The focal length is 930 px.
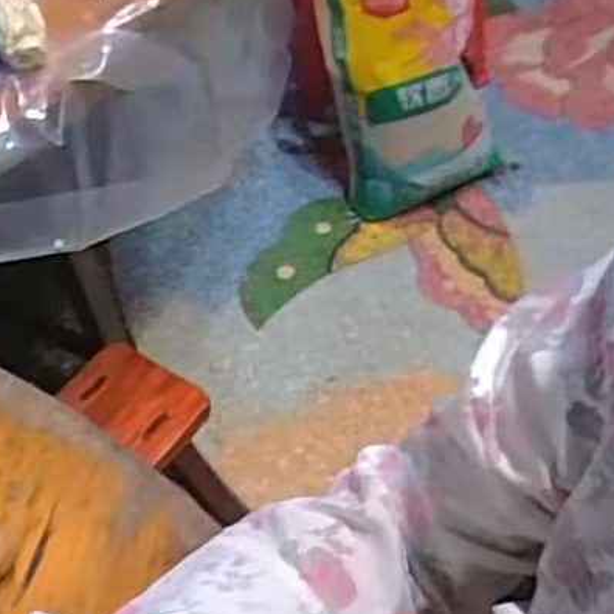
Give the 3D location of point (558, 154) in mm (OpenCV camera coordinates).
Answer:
(463, -280, 1725)

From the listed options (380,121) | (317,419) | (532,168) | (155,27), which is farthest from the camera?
(532,168)

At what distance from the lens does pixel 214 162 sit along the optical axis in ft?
3.021

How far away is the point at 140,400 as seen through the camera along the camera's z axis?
1.079m

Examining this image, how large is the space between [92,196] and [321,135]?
102.8 centimetres

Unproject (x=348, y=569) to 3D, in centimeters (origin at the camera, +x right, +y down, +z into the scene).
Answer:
(1.7, 11.0, 39.0)

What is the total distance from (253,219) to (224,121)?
72.0 cm

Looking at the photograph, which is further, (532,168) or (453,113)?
(532,168)

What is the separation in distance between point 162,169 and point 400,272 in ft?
2.626

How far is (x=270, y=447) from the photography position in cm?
136.4

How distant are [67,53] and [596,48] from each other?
1417 millimetres

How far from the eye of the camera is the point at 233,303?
154.9 centimetres

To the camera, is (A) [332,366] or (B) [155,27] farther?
(A) [332,366]

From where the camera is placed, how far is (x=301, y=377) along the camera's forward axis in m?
1.445

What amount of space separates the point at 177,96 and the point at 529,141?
1.041m

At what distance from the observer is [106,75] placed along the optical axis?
2.510 feet

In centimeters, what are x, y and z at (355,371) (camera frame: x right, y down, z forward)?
(7.6, 10.0, 144.4)

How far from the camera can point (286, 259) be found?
5.189 ft

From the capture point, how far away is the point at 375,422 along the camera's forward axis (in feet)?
4.553

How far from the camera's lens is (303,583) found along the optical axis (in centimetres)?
37.7

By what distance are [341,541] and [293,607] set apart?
0.134ft

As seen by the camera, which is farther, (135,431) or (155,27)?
(135,431)

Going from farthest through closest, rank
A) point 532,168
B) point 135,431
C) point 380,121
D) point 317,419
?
point 532,168, point 380,121, point 317,419, point 135,431
